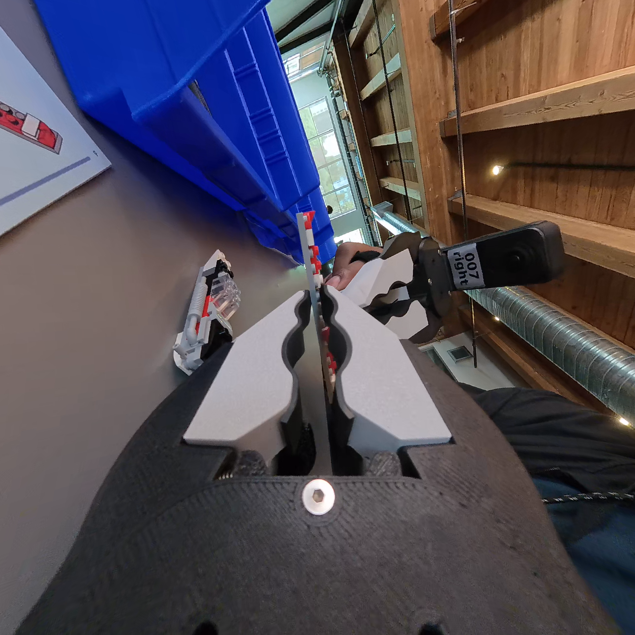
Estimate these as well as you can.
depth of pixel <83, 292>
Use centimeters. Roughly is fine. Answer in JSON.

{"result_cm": 10}

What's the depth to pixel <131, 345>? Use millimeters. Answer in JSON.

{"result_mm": 110}

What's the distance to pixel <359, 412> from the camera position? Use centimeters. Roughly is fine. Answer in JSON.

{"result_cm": 7}

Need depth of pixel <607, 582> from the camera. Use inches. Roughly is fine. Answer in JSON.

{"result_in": 8}

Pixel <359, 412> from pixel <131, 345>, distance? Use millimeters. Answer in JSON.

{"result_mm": 98}

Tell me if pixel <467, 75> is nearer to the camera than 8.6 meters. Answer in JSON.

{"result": true}

